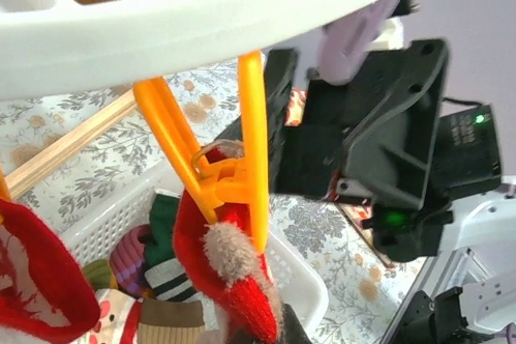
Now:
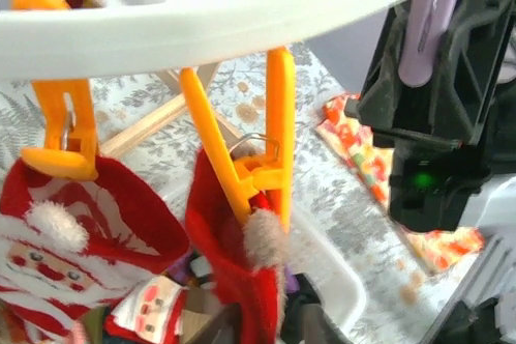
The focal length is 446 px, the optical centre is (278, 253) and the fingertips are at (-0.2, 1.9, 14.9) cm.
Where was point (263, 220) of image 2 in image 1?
[224, 232]
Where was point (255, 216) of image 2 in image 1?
[215, 228]
